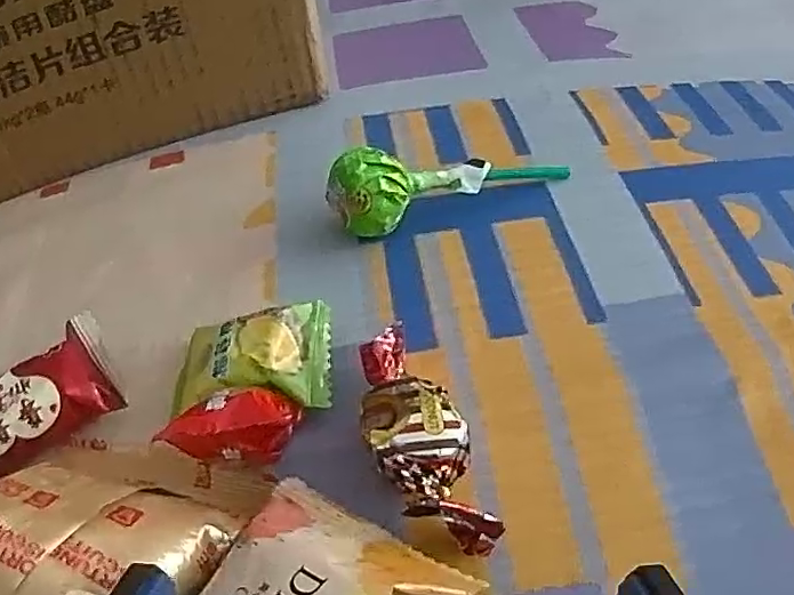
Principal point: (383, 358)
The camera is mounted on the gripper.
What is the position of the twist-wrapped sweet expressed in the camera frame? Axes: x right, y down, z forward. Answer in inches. 0.2, 0.5, 5.5
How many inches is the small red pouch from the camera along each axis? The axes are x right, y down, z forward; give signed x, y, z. -1.3, 0.4, 5.4
